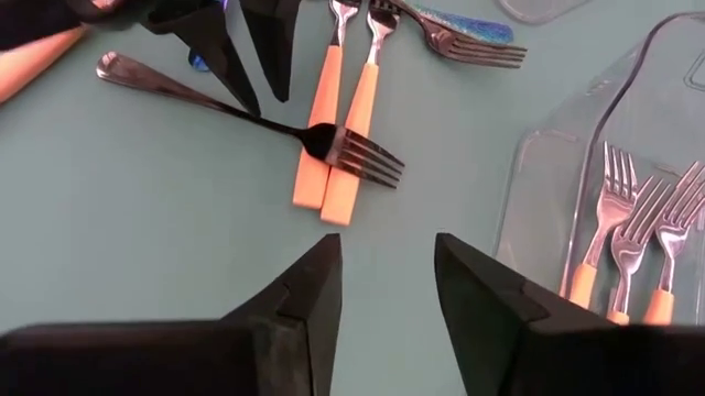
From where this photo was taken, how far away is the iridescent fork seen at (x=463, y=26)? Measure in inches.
10.2 in.
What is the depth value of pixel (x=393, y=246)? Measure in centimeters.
22.8 cm.
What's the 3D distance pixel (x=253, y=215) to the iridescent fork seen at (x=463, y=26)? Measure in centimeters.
20.0 cm.
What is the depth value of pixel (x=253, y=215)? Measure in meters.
0.221 m.
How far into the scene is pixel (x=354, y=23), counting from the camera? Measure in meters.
0.252 m.
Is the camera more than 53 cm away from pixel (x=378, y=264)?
No.
